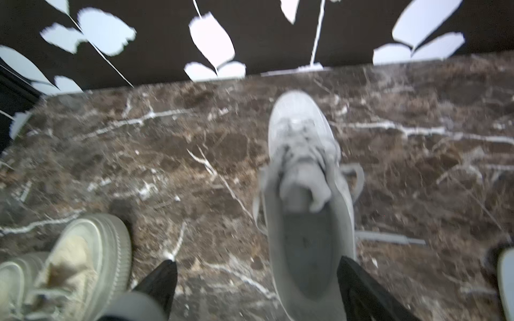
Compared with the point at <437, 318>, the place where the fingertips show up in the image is higher.
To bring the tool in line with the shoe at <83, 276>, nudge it left.
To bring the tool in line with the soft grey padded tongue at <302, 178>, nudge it right.
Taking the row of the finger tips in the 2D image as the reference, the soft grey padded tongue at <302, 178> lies above it.
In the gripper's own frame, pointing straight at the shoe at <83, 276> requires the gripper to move down.
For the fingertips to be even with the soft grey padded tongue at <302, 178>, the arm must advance 6.5 cm.
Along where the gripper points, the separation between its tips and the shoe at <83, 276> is 7.5 cm.
